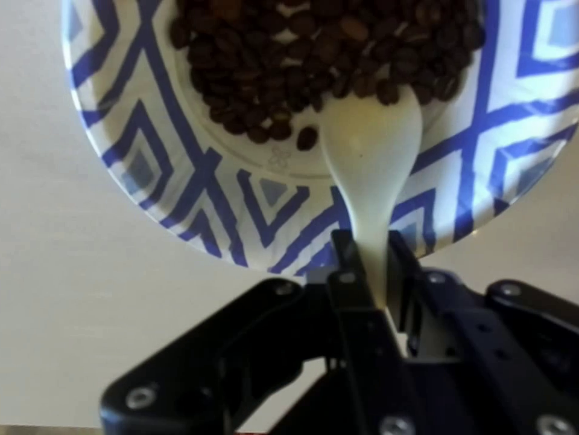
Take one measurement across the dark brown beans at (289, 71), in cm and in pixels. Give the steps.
Real size ≈ 9.6 cm
Edge pixels: (189, 71), (463, 71)
Size in the image = 463 − 189 = 274 px
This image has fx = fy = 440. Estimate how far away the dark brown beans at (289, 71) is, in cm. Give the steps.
Distance = focal length × real size / size in the image = 440 × 9.6 / 274 = 15.4 cm
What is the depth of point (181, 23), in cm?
14.4
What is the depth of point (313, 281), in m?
0.135
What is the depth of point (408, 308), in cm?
13.3
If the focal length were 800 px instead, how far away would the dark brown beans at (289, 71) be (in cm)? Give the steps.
Distance = focal length × real size / size in the image = 800 × 9.6 / 274 = 28.0 cm
